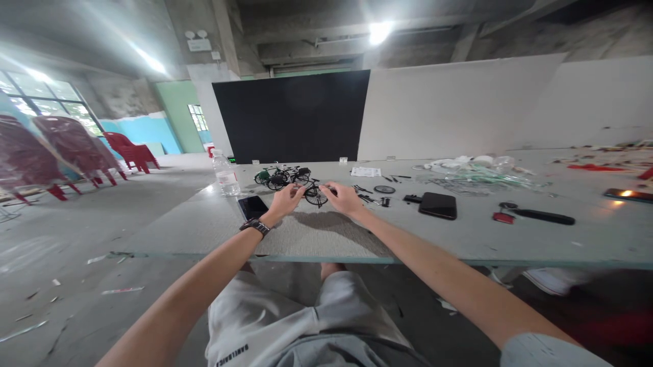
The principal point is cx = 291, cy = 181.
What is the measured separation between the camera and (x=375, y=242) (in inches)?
13.35

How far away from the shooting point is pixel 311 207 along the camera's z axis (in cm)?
48.7

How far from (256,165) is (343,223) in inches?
30.98

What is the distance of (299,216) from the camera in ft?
1.46

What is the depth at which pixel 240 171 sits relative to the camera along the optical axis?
905 millimetres

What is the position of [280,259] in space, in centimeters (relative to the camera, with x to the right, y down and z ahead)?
(-2.2, 21.2, 32.3)

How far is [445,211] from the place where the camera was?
0.43 metres

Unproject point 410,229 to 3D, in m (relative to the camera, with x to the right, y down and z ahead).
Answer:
(0.283, 0.154, 0.375)

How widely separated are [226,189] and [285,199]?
27.9cm

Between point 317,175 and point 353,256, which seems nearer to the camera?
point 353,256

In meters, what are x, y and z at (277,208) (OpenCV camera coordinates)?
(-0.033, 0.090, 0.389)

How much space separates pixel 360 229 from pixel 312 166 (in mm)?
605

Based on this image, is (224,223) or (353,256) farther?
(224,223)

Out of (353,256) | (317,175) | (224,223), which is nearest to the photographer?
(353,256)

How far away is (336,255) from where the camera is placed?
0.31 metres

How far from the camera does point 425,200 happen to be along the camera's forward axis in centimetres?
48.7

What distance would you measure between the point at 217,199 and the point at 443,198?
748mm

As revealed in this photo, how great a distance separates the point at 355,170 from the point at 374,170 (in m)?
0.09

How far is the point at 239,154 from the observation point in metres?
1.04

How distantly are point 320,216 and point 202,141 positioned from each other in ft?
21.37

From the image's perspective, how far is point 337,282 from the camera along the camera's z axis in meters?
0.52

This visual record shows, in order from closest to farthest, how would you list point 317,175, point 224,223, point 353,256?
point 353,256
point 224,223
point 317,175
